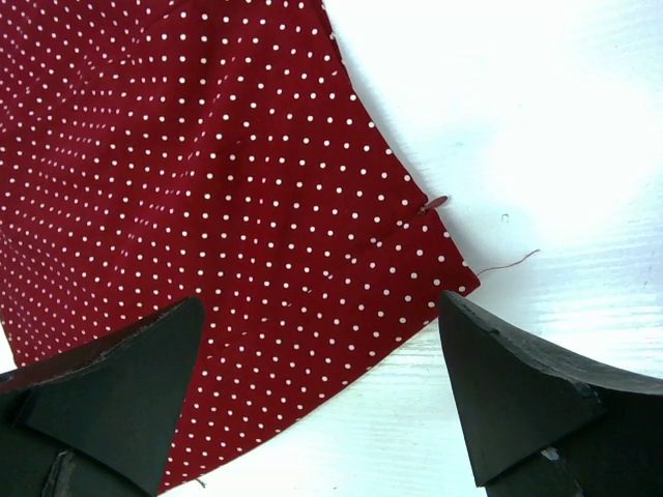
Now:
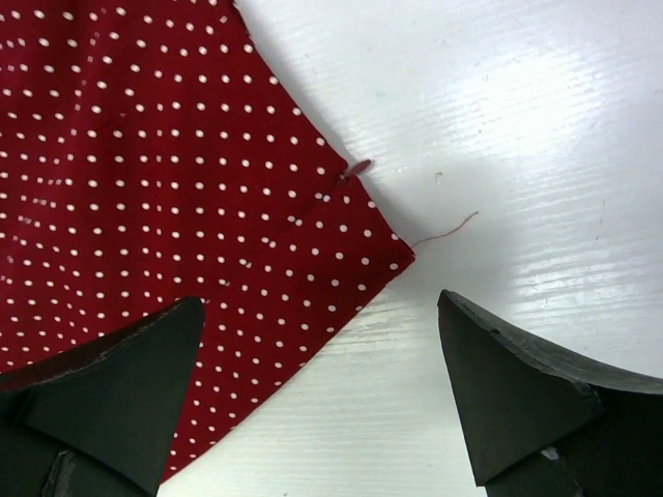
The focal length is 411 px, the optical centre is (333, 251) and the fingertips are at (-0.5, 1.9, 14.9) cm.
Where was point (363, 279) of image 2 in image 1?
[433, 297]
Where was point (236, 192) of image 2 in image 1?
[328, 213]
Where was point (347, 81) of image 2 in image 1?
[433, 131]
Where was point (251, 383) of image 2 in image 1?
[321, 380]
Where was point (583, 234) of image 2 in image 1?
[632, 279]
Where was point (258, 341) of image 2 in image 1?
[332, 343]
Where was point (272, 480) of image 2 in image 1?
[326, 474]
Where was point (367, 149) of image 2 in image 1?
[445, 188]
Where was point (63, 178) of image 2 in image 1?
[182, 189]
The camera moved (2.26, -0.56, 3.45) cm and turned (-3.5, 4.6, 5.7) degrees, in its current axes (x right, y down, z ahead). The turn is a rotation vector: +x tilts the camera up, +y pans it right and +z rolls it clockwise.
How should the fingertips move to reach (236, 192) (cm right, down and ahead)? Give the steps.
Same point in image 1: (328, 213)
Lens distortion: small
Without the rotation = (328, 213) rotated by (3.5, -4.6, -5.7) degrees = (290, 190)
Parallax in x = 290 - 236 = 54 px
Pixels from centre = 290 - 333 = -43 px
Depth = (focal length * move right - pixels from centre * move ahead) / parallax = (411 * 2.26 - (-43) * 3.45) / 54 = (928.86 - (-148.35)) / 54 = 1077.21 / 54 = 19.9 cm
Right of the camera = (x - centre x) * depth / focal length = (236 - 333) * 19.9 / 411 = -4.7 cm
Down from the camera = (y - centre y) * depth / focal length = (192 - 251) * 19.9 / 411 = -2.9 cm
From the fingertips = (right, down, depth) - fingertips = (-4.7, -2.9, 19.9) - (-0.5, 1.9, 14.9) = (-4.2, -4.8, 5.0) cm
Would the fingertips close on that exact spot? no
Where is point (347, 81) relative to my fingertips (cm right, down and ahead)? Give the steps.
Same point in image 1: (433, 131)
Lens distortion: small
Without the rotation = (433, 131) rotated by (3.5, -4.6, -5.7) degrees = (387, 97)
Parallax in x = 387 - 347 = 40 px
Pixels from centre = 387 - 333 = 54 px
Depth = (focal length * move right - pixels from centre * move ahead) / parallax = (411 * 2.26 - 54 * 3.45) / 40 = (928.86 - 186.3) / 40 = 742.56 / 40 = 18.6 cm
Right of the camera = (x - centre x) * depth / focal length = (347 - 333) * 18.6 / 411 = 0.6 cm
Down from the camera = (y - centre y) * depth / focal length = (81 - 251) * 18.6 / 411 = -7.7 cm
From the fingertips = (right, down, depth) - fingertips = (0.6, -7.7, 18.6) - (-0.5, 1.9, 14.9) = (1.1, -9.6, 3.7) cm
Would the fingertips close on that exact spot? no
